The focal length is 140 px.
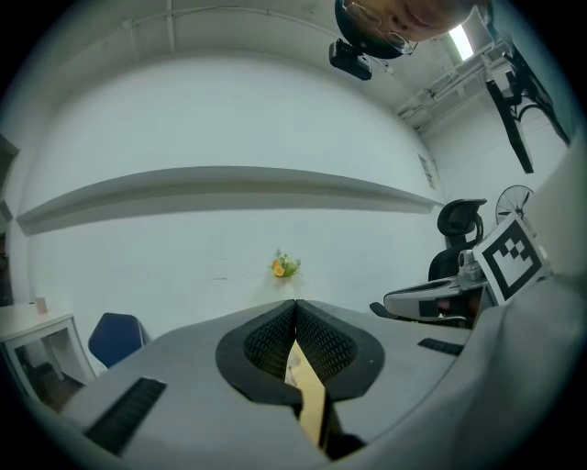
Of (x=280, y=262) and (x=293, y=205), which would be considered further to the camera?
(x=293, y=205)

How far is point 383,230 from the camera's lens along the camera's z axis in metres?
1.089

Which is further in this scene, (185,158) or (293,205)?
(293,205)

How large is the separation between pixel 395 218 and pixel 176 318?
1842 mm

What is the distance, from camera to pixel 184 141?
486mm

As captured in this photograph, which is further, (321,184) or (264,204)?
(321,184)

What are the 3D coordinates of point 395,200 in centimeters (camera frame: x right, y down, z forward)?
(109.8, -34.6, 126.3)

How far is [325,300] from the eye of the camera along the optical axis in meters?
0.785

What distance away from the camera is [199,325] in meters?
0.063

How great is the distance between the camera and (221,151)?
1.781ft

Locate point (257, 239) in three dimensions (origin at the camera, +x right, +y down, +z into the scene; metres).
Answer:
(-0.188, 0.033, 0.715)

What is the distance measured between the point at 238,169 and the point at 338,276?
33.09 inches

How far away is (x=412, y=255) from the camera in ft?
4.003

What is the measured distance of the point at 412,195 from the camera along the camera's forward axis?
120.4 cm

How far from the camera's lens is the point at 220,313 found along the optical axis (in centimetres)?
58.7

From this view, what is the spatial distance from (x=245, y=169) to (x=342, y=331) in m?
0.693

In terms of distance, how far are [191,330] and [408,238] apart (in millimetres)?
1762

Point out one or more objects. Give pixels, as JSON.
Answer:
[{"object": "table", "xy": [310, 397]}, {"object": "clip", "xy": [292, 371]}]
